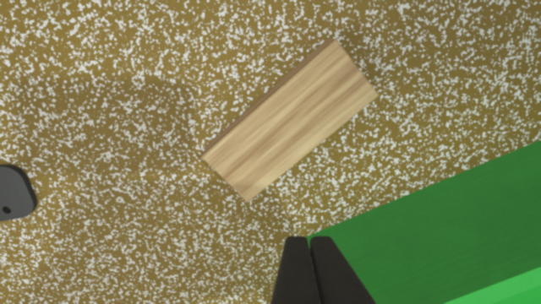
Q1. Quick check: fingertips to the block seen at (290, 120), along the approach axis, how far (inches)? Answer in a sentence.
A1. Along the tool axis, the block seen at (290, 120) sits beyond the tool tip by 2.7in.

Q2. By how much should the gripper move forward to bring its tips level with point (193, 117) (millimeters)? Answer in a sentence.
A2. The gripper's remaining advance to be level with point (193, 117) is 83mm.

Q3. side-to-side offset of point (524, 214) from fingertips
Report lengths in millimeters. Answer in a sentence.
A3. The arm's lateral step to align the jaws with point (524, 214) is 92mm right.

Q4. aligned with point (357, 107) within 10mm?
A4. No

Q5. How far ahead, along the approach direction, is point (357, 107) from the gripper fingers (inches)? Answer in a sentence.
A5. Moving straight along its axis, the tool tip reaches the level of point (357, 107) after 2.7in.

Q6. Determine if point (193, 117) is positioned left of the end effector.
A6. Yes

